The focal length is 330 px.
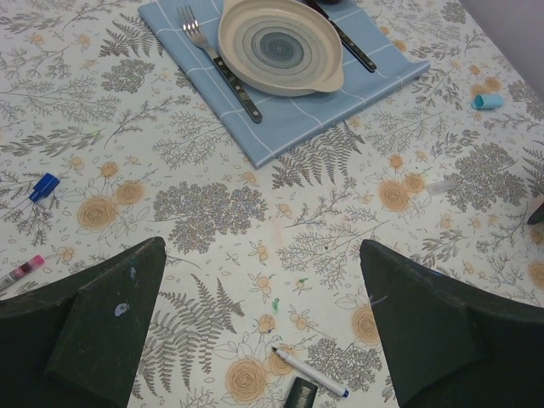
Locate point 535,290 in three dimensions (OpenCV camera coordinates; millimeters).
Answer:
(347, 107, 423)

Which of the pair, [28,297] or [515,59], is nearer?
[28,297]

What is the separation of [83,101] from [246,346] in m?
0.354

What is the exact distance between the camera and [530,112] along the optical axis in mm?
554

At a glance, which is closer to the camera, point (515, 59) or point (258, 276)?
point (258, 276)

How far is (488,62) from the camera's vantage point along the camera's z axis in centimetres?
58.7

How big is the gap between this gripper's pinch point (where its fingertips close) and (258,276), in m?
0.228

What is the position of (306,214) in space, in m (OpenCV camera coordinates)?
(0.050, 0.009, 0.409)

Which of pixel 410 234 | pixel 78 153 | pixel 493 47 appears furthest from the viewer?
pixel 493 47

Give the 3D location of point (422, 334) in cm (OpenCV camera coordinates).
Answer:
(4.4, 3.6, 9.2)

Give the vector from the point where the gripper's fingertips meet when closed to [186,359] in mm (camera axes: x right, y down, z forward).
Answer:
(-76, 131, 176)

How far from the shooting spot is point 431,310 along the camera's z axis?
0.286 feet

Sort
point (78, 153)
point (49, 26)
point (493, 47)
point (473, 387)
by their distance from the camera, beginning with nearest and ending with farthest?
point (473, 387)
point (78, 153)
point (49, 26)
point (493, 47)

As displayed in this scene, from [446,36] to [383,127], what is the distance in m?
0.271

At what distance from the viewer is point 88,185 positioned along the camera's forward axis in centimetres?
37.6

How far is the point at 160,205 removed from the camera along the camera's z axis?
0.381 metres

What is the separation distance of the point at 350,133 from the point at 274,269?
227 millimetres

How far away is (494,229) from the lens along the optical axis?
44.9 cm

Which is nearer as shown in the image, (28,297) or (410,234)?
(28,297)

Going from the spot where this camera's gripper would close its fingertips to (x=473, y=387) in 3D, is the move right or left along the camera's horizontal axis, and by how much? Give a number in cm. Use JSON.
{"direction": "right", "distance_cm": 4.6}

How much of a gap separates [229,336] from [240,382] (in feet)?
0.146

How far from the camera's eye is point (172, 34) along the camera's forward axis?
0.474 metres

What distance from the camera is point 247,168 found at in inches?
16.49

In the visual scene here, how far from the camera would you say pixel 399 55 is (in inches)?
21.62

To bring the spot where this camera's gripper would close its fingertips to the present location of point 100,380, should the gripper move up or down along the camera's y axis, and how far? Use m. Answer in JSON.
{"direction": "down", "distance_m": 0.031}

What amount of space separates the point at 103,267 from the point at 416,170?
45.1 cm

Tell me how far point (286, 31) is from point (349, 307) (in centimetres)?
41.1
